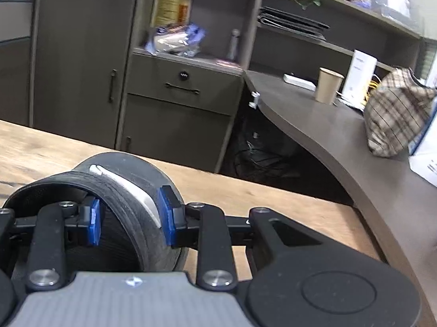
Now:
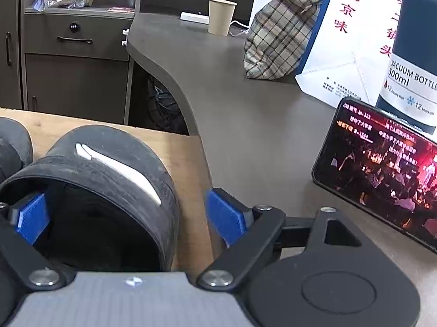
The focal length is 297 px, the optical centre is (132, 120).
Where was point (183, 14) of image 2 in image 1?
[286, 77]
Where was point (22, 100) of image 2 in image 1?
[115, 139]
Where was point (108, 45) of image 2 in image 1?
[214, 98]
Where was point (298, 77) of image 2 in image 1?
[410, 158]
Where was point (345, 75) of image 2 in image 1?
out of view
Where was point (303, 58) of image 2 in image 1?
[416, 143]
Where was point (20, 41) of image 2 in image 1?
[124, 81]
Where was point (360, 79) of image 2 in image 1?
out of view
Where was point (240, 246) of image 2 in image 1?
on the gripper
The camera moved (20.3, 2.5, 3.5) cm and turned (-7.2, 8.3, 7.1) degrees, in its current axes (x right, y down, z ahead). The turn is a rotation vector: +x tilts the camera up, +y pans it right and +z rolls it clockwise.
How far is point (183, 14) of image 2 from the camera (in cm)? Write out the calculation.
Match in image 1: (286, 77)
Lens distortion: too large to triangulate
Depth by eye ~ 91.2 cm
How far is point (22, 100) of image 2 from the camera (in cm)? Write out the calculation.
Match in image 1: (115, 139)
Lens distortion: too large to triangulate
Depth by eye ~ 113.2 cm
